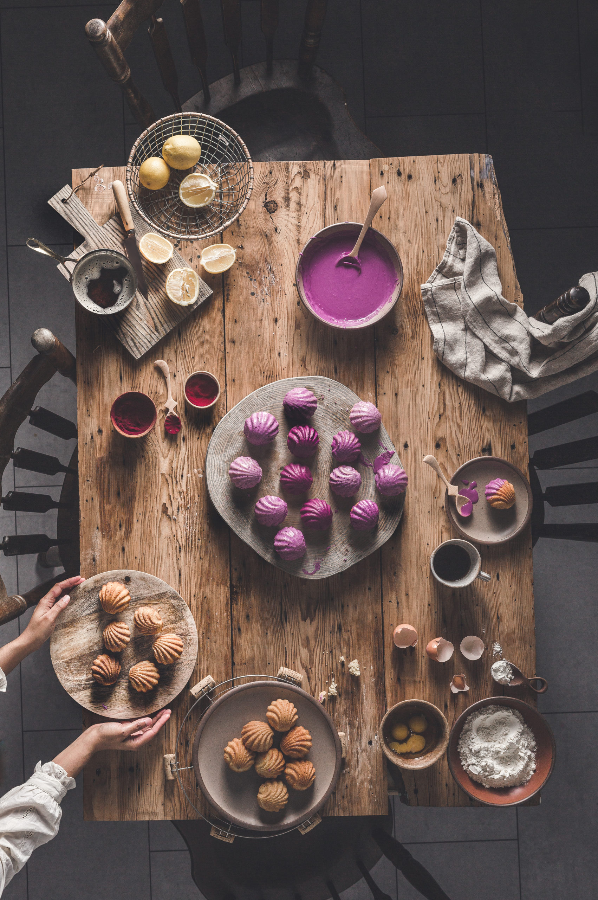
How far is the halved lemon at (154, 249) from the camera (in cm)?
235.0
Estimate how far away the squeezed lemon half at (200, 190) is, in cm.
235.4
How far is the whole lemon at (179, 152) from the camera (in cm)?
230.7
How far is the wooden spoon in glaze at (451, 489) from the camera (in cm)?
239.5
